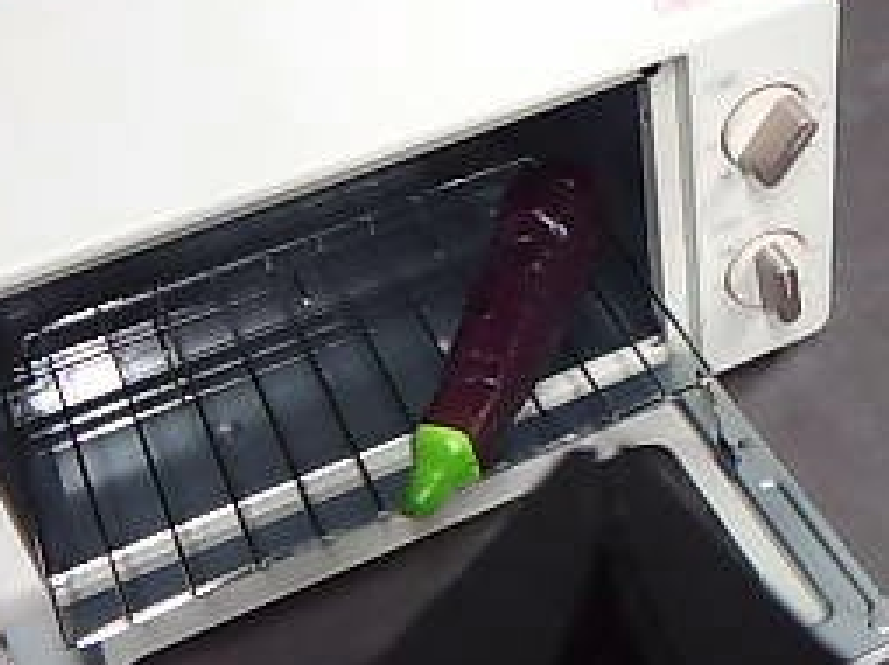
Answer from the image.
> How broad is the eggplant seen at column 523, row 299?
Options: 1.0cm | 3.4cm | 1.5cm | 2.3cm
3.4cm
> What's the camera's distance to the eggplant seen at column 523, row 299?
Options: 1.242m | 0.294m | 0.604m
0.604m
